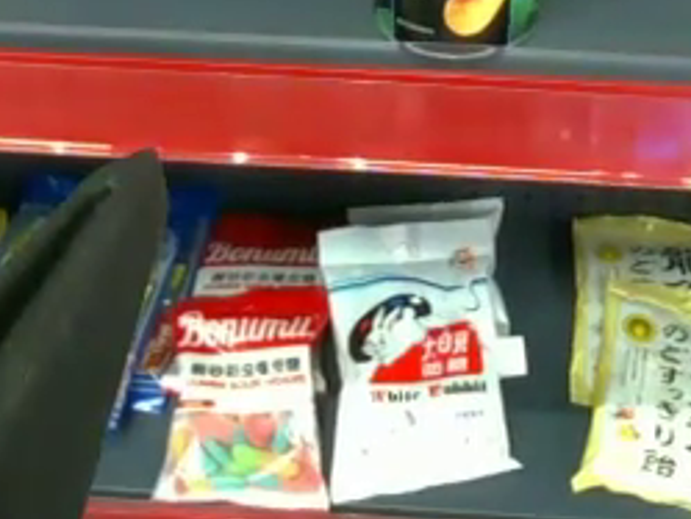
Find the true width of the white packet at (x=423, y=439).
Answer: roughly 0.118 meters
